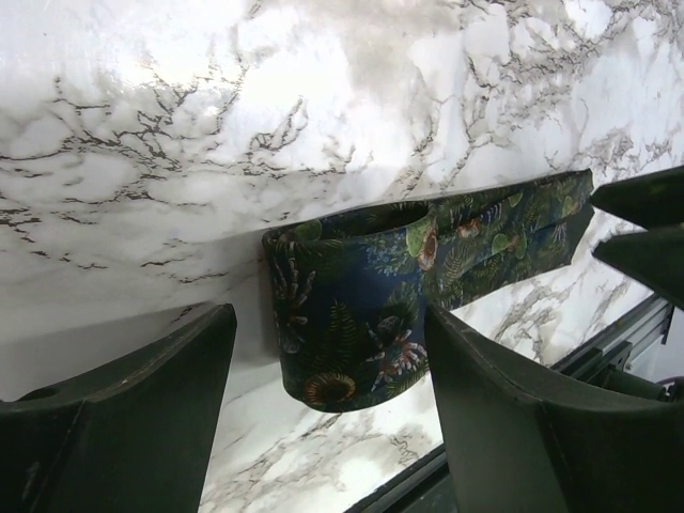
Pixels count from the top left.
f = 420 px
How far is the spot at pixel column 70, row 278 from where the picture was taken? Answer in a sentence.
From where the picture was taken, the spot at pixel column 70, row 278 is about 12.0 centimeters away.
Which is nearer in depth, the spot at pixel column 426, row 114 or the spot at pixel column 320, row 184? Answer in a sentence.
Between the spot at pixel column 426, row 114 and the spot at pixel column 320, row 184, the one more in the foreground is the spot at pixel column 320, row 184.
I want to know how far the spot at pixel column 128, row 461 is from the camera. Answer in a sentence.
Along the camera's viewing axis, the spot at pixel column 128, row 461 is 7.8 centimeters out.
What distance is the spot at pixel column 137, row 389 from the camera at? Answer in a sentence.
The camera is separated from the spot at pixel column 137, row 389 by 8.1 centimeters.
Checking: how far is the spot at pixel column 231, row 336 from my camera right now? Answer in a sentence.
From the viewpoint of this photo, the spot at pixel column 231, row 336 is 14.6 centimeters away.
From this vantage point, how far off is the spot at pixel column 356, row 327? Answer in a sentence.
The distance between the lens and the spot at pixel column 356, row 327 is 14.0 centimeters.
